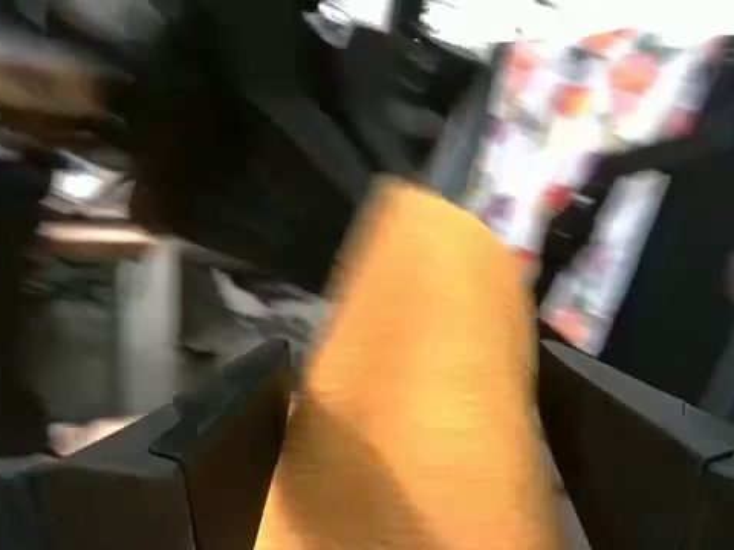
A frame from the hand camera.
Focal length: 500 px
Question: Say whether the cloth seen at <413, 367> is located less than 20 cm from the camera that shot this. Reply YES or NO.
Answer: YES

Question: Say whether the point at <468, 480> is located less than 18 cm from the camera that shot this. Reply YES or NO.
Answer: YES

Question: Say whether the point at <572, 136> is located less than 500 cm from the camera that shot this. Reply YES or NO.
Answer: YES

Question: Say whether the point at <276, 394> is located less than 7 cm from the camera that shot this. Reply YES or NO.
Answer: NO

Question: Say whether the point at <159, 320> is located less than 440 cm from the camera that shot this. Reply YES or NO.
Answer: YES

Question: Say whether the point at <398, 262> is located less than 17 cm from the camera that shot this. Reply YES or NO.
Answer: YES

